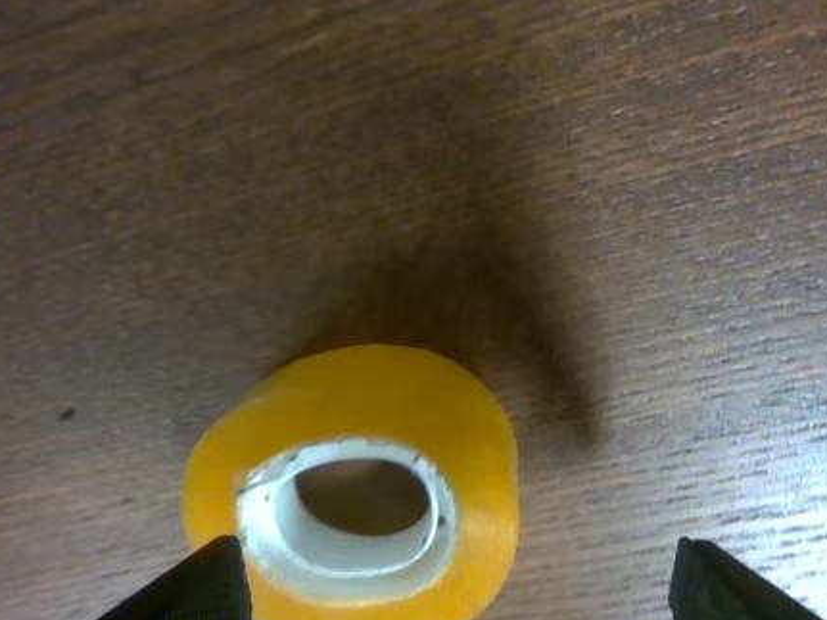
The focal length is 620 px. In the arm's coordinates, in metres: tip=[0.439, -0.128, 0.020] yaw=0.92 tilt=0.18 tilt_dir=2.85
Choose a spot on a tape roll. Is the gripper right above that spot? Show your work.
Tape roll: at (378, 402)
Spot straight below the gripper: (466, 537)
Gap right in the picture ≈ -0.014 m
Gap up in the picture ≈ 0.023 m
Picture right, in the arm's axes = (cos(yaw), sin(yaw)) = (cos(0.92), sin(0.92)) = (0.606, 0.796)
Picture up, in the arm's axes = (-sin(yaw), cos(yaw)) = (-0.796, 0.606)
Move = gap right * picture right + gap up * picture up = -0.014 * (0.606, 0.796) + 0.023 * (-0.796, 0.606) = (-0.027, 0.003) m
Target = tip + move = (0.439, -0.128) + (-0.027, 0.003) = (0.412, -0.125) m
Length of the move = sqrt((-0.027)^2 + 0.003^2) = 0.027 m
Lined up (within 0.02 m)? 0.027 >= 0.02, so no
